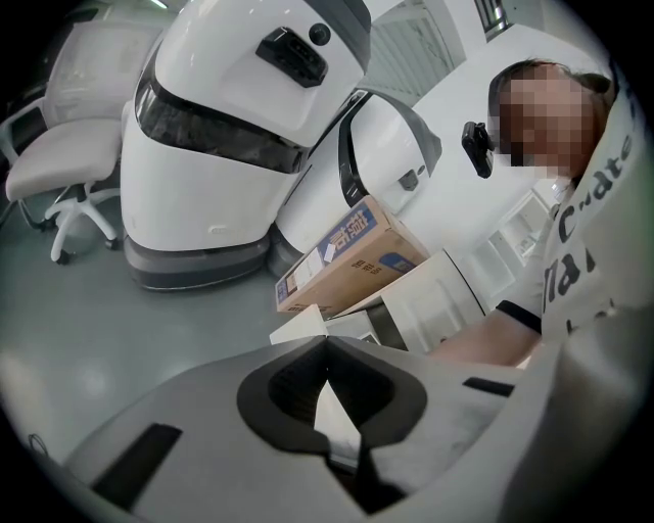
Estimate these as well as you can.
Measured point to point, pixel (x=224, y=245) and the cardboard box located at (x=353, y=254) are 47 cm apart.
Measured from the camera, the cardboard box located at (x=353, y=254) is 47 cm away.
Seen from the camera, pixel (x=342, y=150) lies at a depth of 55 cm.
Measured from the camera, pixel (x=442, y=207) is 80 cm away.
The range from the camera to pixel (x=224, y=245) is 52 cm.
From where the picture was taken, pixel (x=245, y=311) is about 68 cm away.
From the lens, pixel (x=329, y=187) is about 60 cm away.
